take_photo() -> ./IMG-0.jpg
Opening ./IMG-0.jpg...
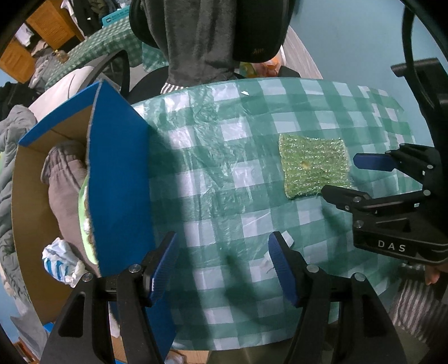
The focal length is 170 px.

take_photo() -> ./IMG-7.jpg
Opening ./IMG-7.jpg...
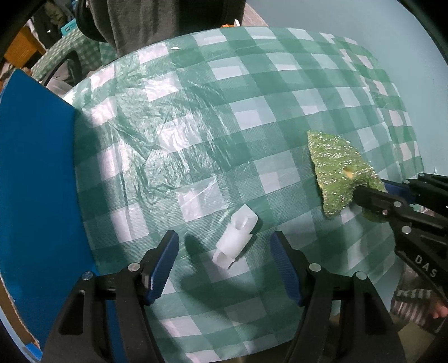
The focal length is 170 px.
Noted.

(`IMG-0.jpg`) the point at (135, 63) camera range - 107.0 centimeters
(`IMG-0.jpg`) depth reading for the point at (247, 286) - 18.5 centimeters
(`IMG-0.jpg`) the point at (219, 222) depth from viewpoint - 19.9 centimeters
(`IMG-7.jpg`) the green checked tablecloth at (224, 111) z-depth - 14.4 centimeters
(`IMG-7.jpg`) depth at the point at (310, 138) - 12.8 centimeters
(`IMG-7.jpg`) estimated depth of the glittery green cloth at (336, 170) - 11.7 centimeters
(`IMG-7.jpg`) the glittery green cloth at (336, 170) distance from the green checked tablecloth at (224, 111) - 10.9 centimeters
